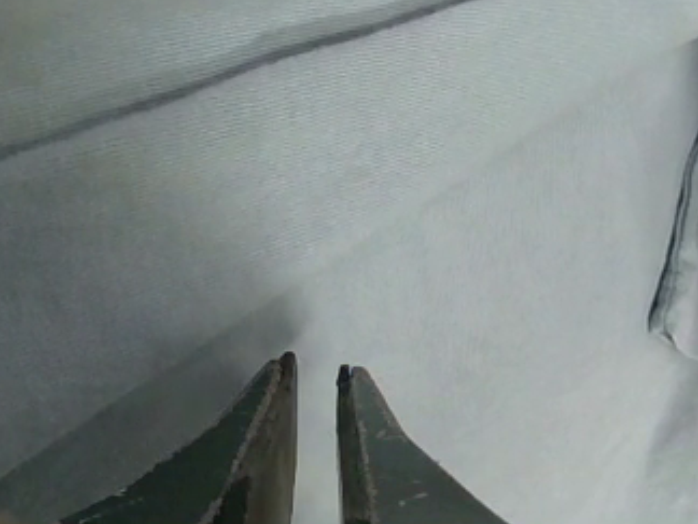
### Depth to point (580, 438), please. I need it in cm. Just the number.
28.6

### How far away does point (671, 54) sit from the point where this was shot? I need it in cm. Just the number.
26.8

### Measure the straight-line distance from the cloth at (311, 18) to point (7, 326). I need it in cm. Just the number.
7.4

